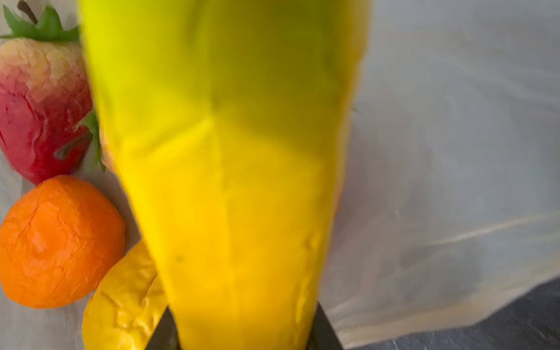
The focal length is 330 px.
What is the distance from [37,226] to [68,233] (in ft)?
0.052

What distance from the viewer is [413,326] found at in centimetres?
18.2

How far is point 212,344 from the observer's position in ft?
0.233

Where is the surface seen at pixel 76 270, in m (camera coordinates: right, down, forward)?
(-0.096, 0.041, 0.152)

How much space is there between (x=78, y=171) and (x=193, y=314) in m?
0.146

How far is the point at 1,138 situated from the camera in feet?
0.513

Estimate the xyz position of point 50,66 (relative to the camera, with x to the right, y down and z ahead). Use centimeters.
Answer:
(-11.4, -5.0, 14.9)

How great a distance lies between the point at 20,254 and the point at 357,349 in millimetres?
170

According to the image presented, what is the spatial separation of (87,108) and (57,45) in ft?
0.113

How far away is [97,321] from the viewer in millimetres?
132

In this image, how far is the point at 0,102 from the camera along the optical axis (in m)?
0.148

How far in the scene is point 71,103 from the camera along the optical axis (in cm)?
15.4

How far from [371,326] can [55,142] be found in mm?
181

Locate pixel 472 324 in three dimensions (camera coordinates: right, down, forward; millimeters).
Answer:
(91, 65, 182)

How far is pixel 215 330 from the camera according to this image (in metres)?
0.070

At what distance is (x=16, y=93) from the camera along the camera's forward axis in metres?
0.144

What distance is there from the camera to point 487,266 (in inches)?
7.15
